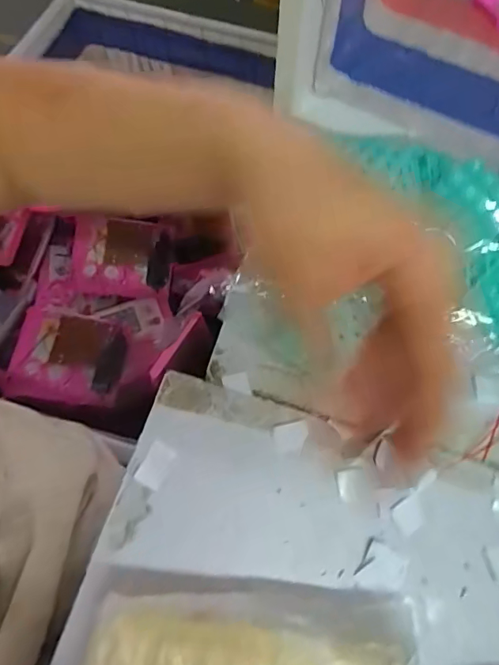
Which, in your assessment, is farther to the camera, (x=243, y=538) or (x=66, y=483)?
(x=66, y=483)

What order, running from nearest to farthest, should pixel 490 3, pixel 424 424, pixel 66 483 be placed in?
pixel 424 424 → pixel 66 483 → pixel 490 3

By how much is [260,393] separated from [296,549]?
10.9cm

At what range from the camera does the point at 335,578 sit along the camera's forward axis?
324 millimetres

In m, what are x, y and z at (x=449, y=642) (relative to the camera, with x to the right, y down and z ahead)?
(0.133, 0.199, 0.312)

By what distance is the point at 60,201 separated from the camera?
266 millimetres

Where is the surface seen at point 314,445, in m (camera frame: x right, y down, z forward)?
(0.051, 0.082, 0.347)

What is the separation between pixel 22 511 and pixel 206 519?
0.568 ft

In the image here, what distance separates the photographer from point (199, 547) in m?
0.33

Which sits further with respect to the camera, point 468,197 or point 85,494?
point 85,494

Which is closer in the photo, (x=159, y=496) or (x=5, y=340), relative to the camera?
(x=159, y=496)

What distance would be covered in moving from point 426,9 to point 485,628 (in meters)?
0.64

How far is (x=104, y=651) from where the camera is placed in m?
0.29

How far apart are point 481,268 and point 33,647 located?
45.0 centimetres

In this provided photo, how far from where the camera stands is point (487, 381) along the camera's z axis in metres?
0.35

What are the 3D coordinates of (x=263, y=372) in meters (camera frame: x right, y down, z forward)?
(0.013, 0.028, 0.354)

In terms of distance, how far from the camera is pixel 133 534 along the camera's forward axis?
336mm

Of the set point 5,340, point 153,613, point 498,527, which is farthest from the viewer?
point 5,340

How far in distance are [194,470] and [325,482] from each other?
0.10m

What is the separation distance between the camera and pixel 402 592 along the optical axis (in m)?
0.32

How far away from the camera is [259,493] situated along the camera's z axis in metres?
0.34

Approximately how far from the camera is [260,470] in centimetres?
34.9

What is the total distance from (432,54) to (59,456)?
22.63 inches
